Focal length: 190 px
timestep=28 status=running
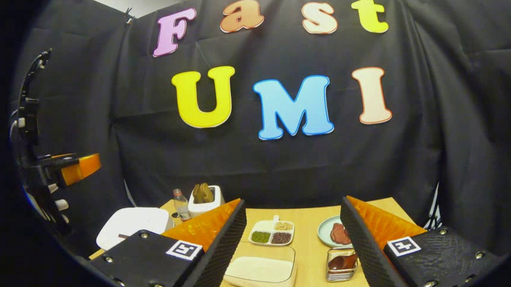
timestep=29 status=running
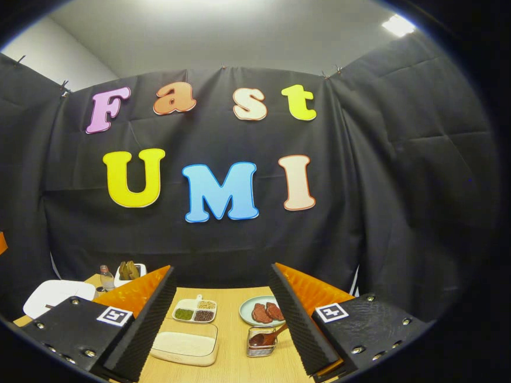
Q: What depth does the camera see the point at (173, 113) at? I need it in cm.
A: 80.4 cm
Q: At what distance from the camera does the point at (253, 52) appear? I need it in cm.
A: 150.9 cm
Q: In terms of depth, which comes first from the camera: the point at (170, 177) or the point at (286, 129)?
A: the point at (170, 177)
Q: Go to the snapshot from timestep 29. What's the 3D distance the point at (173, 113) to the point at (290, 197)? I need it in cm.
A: 73.9 cm
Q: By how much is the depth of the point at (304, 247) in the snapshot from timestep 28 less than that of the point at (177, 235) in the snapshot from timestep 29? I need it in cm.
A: 25.6 cm
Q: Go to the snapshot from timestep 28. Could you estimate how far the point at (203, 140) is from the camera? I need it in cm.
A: 88.3 cm
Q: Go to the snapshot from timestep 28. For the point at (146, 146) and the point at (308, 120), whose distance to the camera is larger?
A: the point at (146, 146)
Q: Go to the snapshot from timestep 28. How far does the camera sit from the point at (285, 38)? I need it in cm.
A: 75.8 cm
